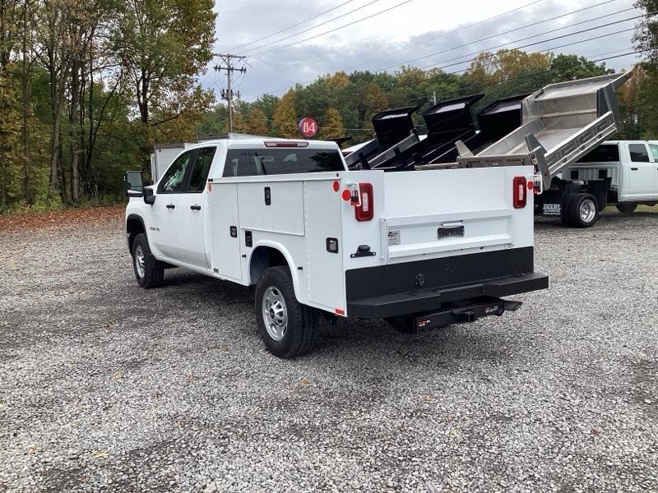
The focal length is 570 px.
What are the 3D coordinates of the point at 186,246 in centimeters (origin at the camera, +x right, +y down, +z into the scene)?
(-172, 0, 688)

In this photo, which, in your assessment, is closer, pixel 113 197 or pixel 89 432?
pixel 89 432

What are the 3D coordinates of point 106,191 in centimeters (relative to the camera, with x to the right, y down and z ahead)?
(-1439, -354, 3694)

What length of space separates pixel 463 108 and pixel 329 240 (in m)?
9.83

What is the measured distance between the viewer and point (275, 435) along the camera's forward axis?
148 inches

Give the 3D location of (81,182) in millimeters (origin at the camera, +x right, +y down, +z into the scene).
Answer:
(-14926, -3837, 34375)

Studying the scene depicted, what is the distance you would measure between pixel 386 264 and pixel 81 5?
949 inches

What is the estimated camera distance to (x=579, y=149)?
1215cm

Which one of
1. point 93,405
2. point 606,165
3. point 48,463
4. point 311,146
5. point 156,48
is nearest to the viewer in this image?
point 48,463

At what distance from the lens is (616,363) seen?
4.93 metres

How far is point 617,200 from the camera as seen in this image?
14.6 m

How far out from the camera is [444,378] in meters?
4.69

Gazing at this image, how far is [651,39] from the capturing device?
28984mm

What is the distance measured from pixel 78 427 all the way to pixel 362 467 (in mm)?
2004

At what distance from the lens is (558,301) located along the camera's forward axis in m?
7.10

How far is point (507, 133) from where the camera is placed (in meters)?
12.9

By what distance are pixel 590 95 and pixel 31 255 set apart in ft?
41.0

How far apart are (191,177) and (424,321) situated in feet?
12.0

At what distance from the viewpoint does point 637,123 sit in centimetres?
5141

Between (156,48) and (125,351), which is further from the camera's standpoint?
(156,48)

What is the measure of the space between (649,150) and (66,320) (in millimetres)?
14517

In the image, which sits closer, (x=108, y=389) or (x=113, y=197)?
(x=108, y=389)

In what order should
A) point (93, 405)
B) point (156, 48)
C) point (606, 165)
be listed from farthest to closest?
point (156, 48)
point (606, 165)
point (93, 405)
